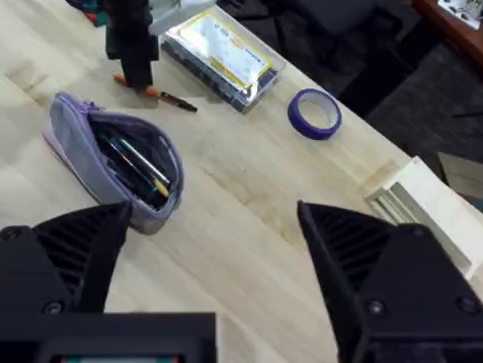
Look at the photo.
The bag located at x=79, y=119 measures 11.5 cm across.
